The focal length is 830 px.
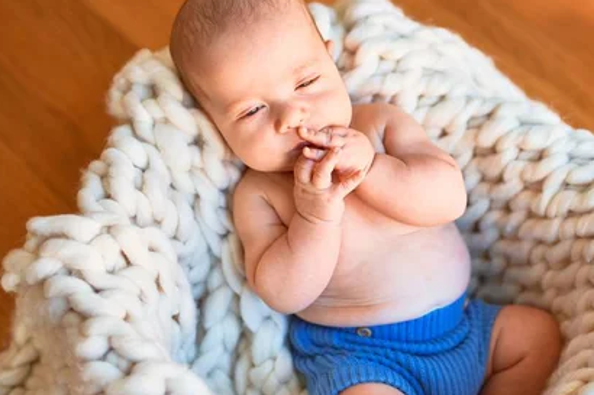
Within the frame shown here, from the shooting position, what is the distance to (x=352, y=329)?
35.0 inches

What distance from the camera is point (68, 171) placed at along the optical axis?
1.14 meters

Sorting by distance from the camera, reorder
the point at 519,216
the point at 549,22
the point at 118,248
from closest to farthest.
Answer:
the point at 118,248 → the point at 519,216 → the point at 549,22

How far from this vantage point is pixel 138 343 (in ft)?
2.21

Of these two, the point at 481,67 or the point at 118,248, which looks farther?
the point at 481,67

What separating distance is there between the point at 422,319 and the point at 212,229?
243mm

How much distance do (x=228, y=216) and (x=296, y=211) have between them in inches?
3.7

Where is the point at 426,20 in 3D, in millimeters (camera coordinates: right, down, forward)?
(188, -257, 1198)

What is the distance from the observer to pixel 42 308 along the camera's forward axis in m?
0.73

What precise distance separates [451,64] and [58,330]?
1.68 feet

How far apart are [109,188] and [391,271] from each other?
0.98 ft

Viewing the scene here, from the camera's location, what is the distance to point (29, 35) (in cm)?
124

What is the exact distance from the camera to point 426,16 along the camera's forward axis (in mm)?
1213

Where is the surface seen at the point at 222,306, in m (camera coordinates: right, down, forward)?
(-0.08, 0.12, 0.90)

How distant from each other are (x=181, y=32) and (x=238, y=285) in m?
0.27

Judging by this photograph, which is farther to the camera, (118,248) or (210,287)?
(210,287)

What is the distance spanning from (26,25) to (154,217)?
0.56 metres

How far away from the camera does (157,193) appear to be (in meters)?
0.83

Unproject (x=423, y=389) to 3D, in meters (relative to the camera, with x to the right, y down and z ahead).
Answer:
(0.13, 0.20, 0.84)

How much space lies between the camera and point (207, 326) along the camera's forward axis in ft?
2.93

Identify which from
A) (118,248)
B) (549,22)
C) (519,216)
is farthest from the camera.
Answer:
(549,22)

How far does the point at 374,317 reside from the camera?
87 cm

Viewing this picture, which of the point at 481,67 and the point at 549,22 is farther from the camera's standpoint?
the point at 549,22
